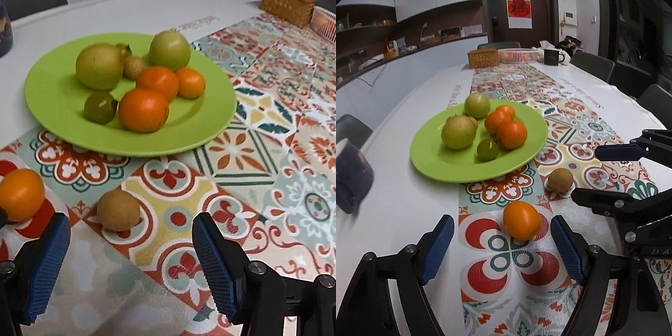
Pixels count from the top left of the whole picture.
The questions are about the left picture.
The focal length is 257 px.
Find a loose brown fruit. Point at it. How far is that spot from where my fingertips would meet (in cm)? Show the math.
Where the fingertips would meet: at (133, 219), depth ≈ 12.9 cm
Loose brown fruit: at (118, 210), depth ≈ 15.2 cm
Forward = object depth - fingertip depth = 15.2 - 12.9 = 2.3 cm
Right of the fingertips ≈ -0.9 cm
Down from the fingertips ≈ 0.1 cm
Total distance = √(forward² + right² + down²) = √(2.3² + (-0.9)² + 0.1²) = 2.5 cm
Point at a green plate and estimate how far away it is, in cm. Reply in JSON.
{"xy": [53, 112], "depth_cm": 21.5}
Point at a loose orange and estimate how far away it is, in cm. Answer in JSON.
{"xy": [19, 195], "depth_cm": 14.8}
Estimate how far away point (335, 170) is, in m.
0.214
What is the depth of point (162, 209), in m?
0.179
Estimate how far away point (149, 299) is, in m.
0.135
